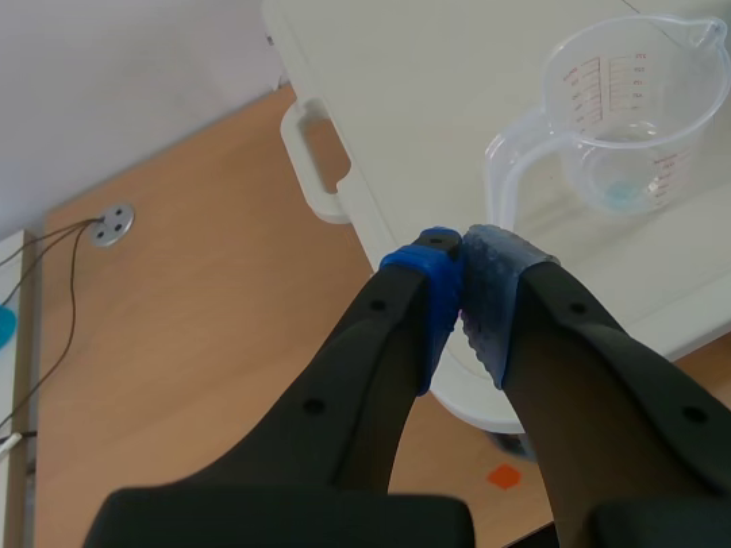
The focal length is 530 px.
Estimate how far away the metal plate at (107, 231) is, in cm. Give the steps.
Real span ≈ 7.2 cm
Edge pixels: (93, 243), (130, 207)
Span in the image = √((130 − 93)² + (243 − 207)²) = 52 px
Depth = focal length × real span / span in the image = 530 × 7.2 / 52 = 73.4 cm
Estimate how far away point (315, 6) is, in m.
0.535
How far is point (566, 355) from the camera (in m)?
0.083
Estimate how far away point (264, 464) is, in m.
0.060
